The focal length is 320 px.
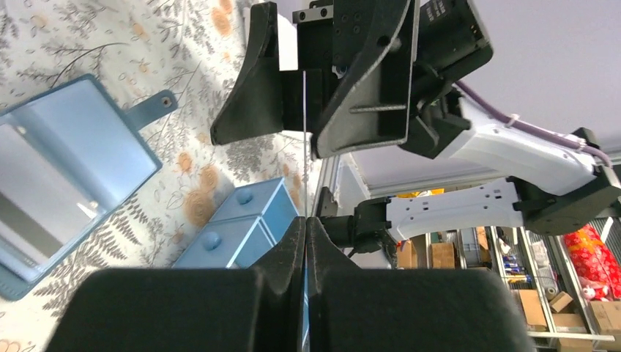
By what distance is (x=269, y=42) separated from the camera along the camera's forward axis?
0.779 feet

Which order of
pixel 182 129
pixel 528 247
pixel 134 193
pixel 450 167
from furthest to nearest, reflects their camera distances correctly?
pixel 528 247 → pixel 450 167 → pixel 182 129 → pixel 134 193

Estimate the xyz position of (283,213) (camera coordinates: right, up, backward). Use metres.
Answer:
(-0.038, -0.046, -0.428)

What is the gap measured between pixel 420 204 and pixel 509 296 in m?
0.513

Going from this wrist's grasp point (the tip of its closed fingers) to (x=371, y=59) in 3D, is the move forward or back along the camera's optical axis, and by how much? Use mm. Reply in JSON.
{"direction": "forward", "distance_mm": 27}

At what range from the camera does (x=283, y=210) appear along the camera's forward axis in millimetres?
424

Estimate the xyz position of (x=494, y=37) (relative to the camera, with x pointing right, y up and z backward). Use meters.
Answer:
(0.351, 0.274, -0.599)

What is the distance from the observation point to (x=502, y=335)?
0.030 meters

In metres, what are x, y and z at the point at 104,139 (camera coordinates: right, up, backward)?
(-0.179, 0.034, -0.269)

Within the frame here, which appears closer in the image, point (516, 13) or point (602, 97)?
point (516, 13)

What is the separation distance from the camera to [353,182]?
85.3 centimetres

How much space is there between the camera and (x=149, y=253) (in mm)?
301

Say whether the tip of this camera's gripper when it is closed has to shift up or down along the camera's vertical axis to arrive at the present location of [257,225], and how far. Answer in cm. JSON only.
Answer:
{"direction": "down", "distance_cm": 3.2}

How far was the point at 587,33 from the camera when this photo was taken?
0.569m

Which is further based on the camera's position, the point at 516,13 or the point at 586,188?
the point at 516,13

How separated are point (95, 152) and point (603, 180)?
20.65 inches

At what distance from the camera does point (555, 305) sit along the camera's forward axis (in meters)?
2.913

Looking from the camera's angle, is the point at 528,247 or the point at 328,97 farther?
the point at 528,247

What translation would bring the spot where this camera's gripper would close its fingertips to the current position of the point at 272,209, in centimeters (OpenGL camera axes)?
(-5.1, -2.2, -27.6)

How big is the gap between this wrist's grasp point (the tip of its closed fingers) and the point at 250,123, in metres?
0.110

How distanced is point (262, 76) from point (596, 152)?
413 millimetres

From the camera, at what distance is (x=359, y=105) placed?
181mm

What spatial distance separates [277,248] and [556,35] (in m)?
0.728

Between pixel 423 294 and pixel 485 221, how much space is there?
1.640 ft

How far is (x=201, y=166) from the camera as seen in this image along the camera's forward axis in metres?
0.380

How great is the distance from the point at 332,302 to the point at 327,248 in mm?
66

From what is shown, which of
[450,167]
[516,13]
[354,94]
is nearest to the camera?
[354,94]
